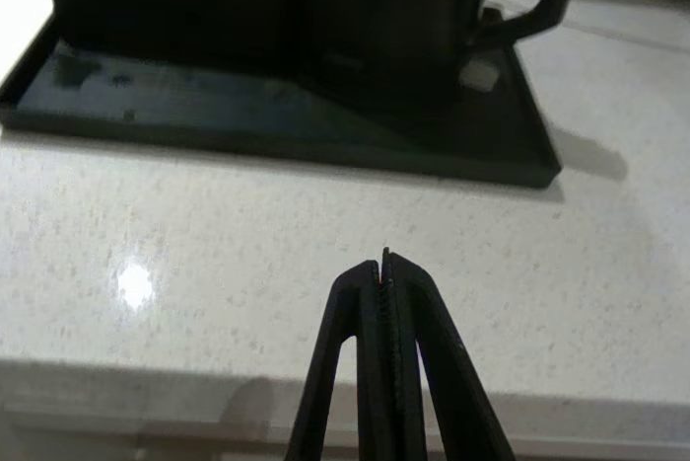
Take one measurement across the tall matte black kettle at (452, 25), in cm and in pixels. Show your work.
Actual size ~ 16.7 cm
Edges: (299, 25), (553, 25)
Size in pixels = 553 - 299 = 254 px
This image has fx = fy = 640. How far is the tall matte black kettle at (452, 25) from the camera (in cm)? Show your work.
Depth = focal length * actual size / size in pixels = 640 * 16.7 / 254 = 42.1 cm
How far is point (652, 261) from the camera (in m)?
0.379
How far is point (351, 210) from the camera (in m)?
0.365
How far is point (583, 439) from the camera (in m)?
0.330
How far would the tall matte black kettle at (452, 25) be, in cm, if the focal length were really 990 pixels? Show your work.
Depth = focal length * actual size / size in pixels = 990 * 16.7 / 254 = 65.1 cm
